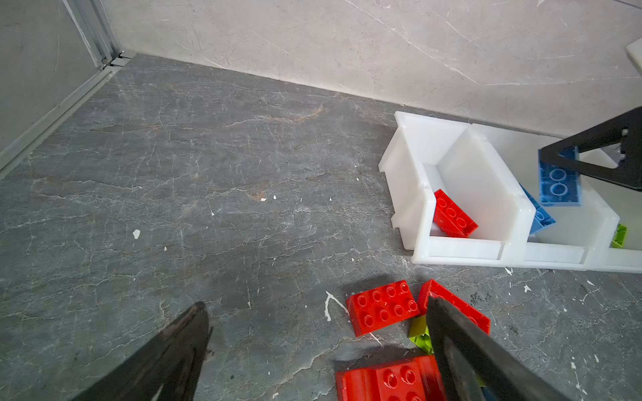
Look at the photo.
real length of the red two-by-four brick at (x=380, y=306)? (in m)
I make the red two-by-four brick at (x=380, y=306) about 0.066 m.
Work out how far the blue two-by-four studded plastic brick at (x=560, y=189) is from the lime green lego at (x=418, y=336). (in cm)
Close to 21.9 cm.
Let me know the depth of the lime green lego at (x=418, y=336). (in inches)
It's about 8.2 in away.
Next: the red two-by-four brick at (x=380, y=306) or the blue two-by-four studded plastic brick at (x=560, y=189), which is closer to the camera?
The red two-by-four brick is closer.
